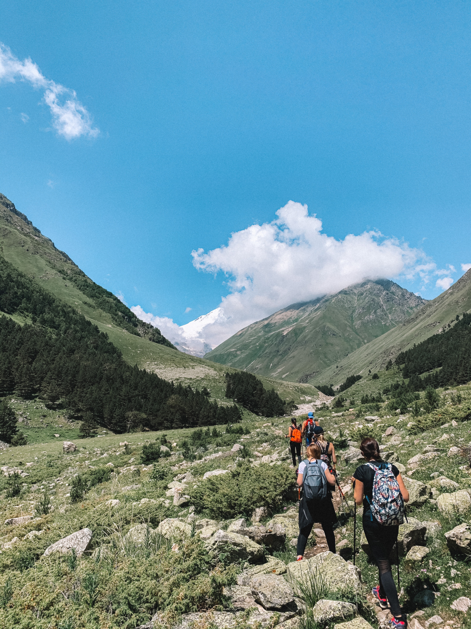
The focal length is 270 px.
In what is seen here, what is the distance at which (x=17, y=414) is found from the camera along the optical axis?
37625mm

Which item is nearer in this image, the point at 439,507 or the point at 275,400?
the point at 439,507

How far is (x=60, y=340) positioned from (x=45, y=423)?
126ft

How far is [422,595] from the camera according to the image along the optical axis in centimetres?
446

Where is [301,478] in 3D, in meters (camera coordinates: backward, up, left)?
(-6.21, -3.71, -1.51)

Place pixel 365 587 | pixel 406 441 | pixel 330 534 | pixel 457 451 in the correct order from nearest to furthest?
pixel 365 587 → pixel 330 534 → pixel 457 451 → pixel 406 441

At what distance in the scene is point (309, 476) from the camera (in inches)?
234

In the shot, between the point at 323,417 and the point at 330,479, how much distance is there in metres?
25.2

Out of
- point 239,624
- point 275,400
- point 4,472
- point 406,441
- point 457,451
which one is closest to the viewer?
point 239,624

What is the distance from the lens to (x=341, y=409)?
34.3m

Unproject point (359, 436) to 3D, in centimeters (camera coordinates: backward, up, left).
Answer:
(-1462, -648, -659)

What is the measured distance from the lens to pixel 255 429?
101ft

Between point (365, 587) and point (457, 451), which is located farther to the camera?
point (457, 451)

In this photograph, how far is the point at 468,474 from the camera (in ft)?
23.6

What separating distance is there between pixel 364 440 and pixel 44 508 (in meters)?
12.0

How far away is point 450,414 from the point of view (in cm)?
1367

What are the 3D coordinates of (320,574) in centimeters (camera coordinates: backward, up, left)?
(-455, -430, -140)

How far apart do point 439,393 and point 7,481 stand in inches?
1255

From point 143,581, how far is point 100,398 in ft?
150

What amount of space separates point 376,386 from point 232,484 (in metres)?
70.1

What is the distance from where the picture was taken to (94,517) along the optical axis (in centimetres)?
777

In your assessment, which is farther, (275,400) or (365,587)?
(275,400)

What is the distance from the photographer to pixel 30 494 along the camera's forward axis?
14008mm
